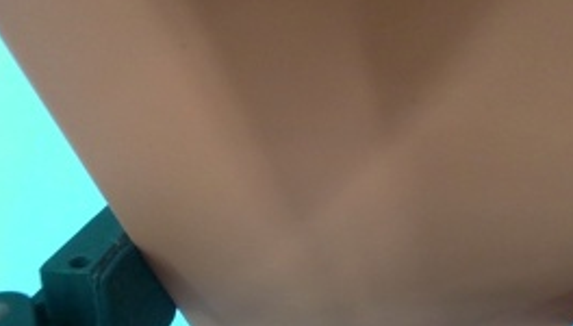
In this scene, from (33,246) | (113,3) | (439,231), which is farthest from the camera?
(33,246)

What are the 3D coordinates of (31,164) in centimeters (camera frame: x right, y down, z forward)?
(-8.8, 0.1, 16.8)

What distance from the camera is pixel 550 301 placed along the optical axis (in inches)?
2.93

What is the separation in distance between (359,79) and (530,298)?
0.178 ft

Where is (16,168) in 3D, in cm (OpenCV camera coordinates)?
(-9.3, 0.2, 16.9)

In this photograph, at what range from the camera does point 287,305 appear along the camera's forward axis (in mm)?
83

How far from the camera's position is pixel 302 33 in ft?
0.135

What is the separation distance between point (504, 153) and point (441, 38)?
1.7 centimetres

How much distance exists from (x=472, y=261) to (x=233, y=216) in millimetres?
35

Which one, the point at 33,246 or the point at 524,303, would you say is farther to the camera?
the point at 33,246

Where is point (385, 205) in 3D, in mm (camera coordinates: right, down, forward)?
(13, 5, 59)

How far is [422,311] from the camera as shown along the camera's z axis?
8.0 cm

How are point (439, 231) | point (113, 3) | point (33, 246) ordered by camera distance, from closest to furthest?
point (113, 3) → point (439, 231) → point (33, 246)

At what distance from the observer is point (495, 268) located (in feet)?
0.224

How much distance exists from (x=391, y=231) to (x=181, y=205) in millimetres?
29

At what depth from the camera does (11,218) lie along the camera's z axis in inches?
6.52

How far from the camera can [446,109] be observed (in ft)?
0.151

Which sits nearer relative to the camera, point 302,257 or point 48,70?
point 48,70

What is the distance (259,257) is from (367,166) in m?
0.027

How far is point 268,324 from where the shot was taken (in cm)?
9.0

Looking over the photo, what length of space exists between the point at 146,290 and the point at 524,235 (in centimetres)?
5.9

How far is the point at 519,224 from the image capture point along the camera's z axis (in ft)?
0.196

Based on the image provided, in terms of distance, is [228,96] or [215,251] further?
[215,251]
